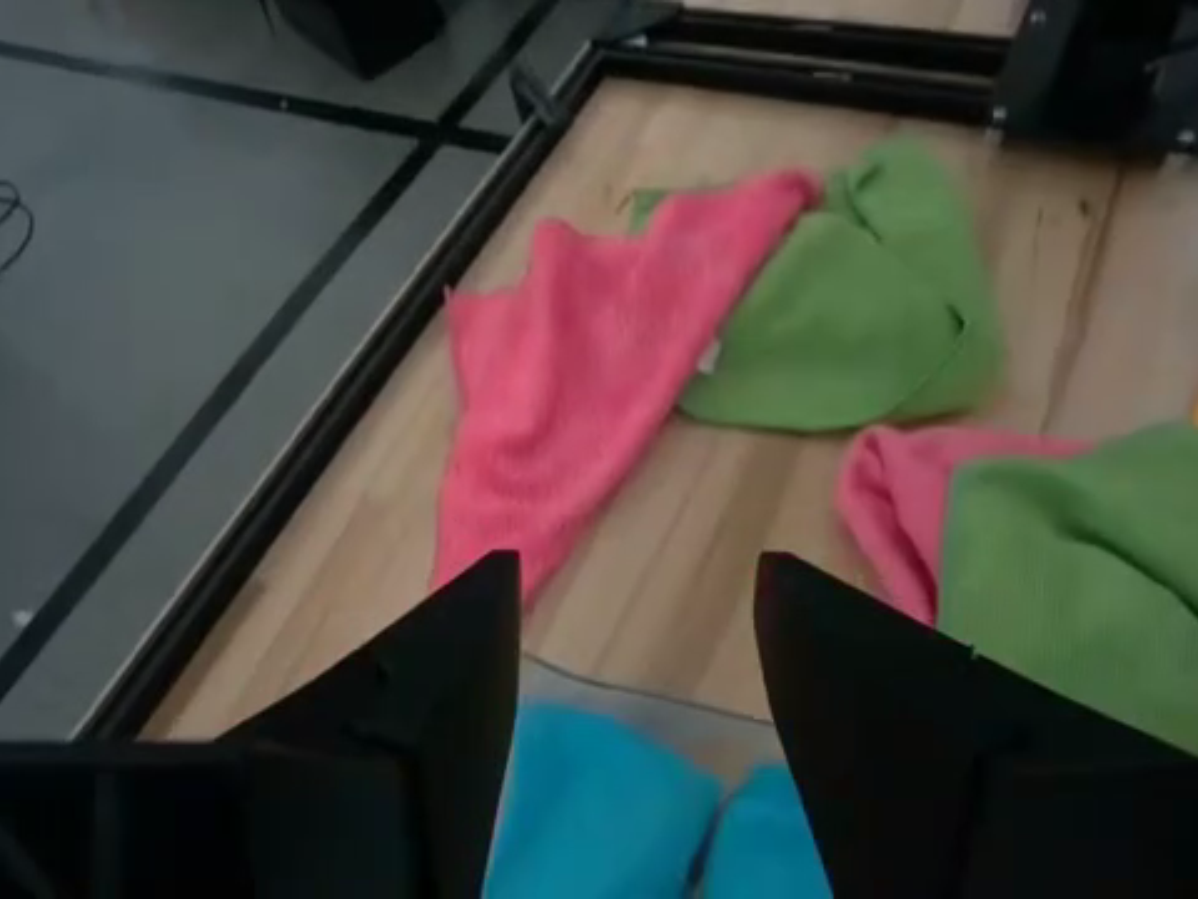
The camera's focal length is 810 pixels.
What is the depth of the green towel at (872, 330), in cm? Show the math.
Actual span ~ 14.1 cm
Endpoints: (773, 257), (970, 403)
Apparent span = sqrt((970 - 773)**2 + (403 - 257)**2) = 245 px
Distance = focal length * actual span / apparent span = 810 * 14.1 / 245 = 46.6 cm
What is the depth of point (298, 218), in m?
2.060
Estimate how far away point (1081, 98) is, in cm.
50.6
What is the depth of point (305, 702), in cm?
6.4
